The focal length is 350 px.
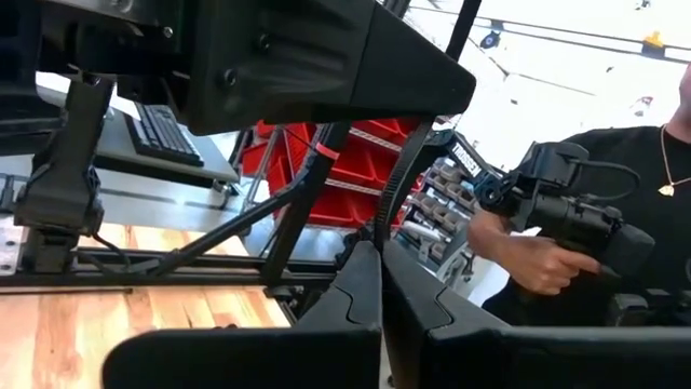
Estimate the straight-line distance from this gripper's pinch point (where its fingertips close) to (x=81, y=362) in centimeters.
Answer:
48.2

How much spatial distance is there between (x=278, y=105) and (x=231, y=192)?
2861 mm

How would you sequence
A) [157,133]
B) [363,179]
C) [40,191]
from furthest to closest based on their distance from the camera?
[363,179] > [157,133] > [40,191]

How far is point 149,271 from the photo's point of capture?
56.4 centimetres

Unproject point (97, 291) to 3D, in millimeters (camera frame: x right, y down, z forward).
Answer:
(-370, 138, 511)

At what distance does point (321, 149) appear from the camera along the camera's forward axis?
0.64 m

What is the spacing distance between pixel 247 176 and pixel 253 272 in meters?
2.11

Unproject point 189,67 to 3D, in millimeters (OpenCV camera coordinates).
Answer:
(-44, -36, 96)

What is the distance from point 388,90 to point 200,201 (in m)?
2.81

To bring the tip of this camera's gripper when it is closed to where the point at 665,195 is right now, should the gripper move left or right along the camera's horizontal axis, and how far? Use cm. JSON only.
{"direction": "right", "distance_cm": 56.4}

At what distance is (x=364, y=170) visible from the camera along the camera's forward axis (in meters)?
2.45

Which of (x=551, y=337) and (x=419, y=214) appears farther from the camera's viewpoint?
(x=419, y=214)

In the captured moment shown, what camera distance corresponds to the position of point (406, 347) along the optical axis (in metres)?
0.07

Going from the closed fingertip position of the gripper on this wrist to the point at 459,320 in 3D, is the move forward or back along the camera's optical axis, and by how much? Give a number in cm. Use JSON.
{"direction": "back", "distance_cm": 4.9}

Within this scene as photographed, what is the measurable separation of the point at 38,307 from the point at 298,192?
1.336 feet

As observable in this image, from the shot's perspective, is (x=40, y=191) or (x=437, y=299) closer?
(x=437, y=299)

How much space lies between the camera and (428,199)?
3.51 meters

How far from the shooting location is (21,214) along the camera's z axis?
0.42 m

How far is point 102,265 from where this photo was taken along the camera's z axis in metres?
0.53

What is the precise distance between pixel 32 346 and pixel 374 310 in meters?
0.53

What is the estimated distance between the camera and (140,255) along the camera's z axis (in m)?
0.59

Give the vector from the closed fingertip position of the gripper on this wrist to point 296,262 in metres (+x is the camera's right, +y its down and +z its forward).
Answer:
(-0.133, 0.132, 0.717)

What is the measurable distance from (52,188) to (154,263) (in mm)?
195

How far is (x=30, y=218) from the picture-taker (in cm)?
42.9

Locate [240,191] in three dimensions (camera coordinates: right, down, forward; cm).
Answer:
(-85.1, -4.8, 275.4)

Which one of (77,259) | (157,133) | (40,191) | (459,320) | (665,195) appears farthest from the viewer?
(157,133)

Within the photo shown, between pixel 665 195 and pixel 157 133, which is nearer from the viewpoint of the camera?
pixel 665 195
